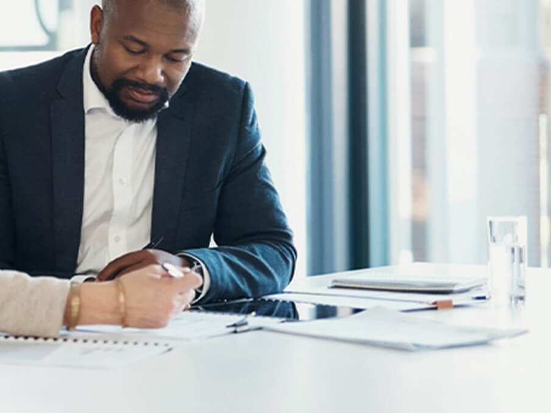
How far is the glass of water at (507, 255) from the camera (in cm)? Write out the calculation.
Opposite edges: (507, 216), (507, 304)
True size ≈ 12.8 cm
Size in the image = 304 − 216 = 88 px
Focal length ≈ 2500 px
Distance from the camera = focal length × true size / size in the image = 2500 × 12.8 / 88 = 363.6 cm
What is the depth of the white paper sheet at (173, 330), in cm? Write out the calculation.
Opposite edges: (71, 337), (236, 315)
True size ≈ 22.4 cm
Size in the image = √((236 − 71)² + (337 − 315)²) = 166 px
Distance from the camera = focal length × true size / size in the image = 2500 × 22.4 / 166 = 337.3 cm
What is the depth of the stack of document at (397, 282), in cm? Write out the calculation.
Opposite edges: (331, 281), (480, 286)
True size ≈ 22.9 cm
Size in the image = √((480 − 331)² + (286 − 281)²) = 149 px
Distance from the camera = focal length × true size / size in the image = 2500 × 22.9 / 149 = 384.2 cm
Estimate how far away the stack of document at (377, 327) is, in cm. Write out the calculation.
Opposite edges: (261, 328), (523, 331)
True size ≈ 35.0 cm
Size in the image = √((523 − 261)² + (331 − 328)²) = 262 px
Distance from the camera = focal length × true size / size in the image = 2500 × 35.0 / 262 = 334.0 cm
